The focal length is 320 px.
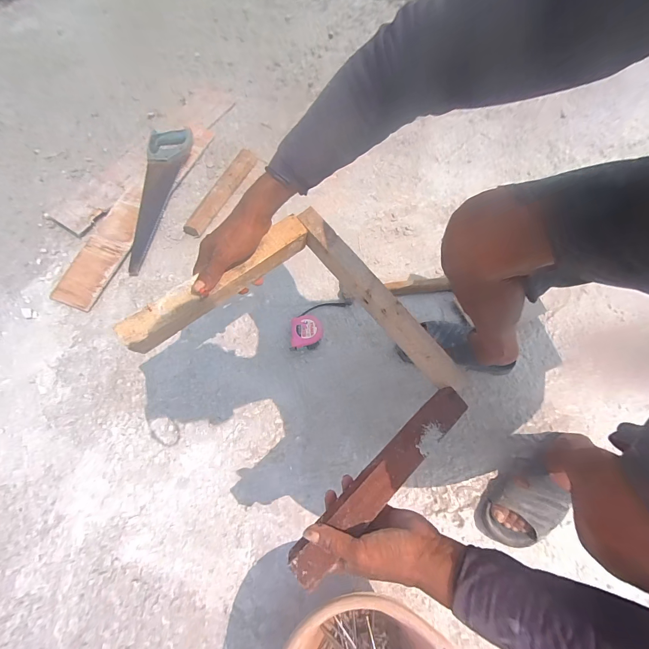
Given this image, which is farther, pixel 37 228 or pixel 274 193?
pixel 37 228

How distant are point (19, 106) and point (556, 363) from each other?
82.30 inches

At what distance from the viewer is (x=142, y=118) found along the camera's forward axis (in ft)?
4.07

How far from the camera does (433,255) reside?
91.4 cm

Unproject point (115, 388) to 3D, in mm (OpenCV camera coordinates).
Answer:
(-508, 155, 776)

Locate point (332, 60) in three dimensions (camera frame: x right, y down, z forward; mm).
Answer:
(32, -1116, 1349)

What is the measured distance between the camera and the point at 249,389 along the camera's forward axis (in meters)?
0.76

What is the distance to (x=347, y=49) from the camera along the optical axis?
4.646 feet

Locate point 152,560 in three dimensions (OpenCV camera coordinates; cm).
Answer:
(-33.8, 46.4, 62.7)

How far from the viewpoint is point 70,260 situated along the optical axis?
969mm

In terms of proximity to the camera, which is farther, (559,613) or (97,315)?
(97,315)

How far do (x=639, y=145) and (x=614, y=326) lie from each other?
750 millimetres

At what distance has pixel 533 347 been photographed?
0.81 meters

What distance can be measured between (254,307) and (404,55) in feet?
2.10

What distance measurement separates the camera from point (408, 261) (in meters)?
0.91

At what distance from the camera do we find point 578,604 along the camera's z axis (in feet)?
0.83

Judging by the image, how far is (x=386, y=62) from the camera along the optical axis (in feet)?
1.03

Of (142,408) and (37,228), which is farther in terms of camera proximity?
(37,228)

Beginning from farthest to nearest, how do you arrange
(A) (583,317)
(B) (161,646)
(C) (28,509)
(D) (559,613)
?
(A) (583,317), (C) (28,509), (B) (161,646), (D) (559,613)

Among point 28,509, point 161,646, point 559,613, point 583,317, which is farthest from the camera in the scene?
point 583,317

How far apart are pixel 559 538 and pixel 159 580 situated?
0.80m

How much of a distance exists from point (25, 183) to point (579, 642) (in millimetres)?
1659

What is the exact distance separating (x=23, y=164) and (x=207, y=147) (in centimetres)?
65.8
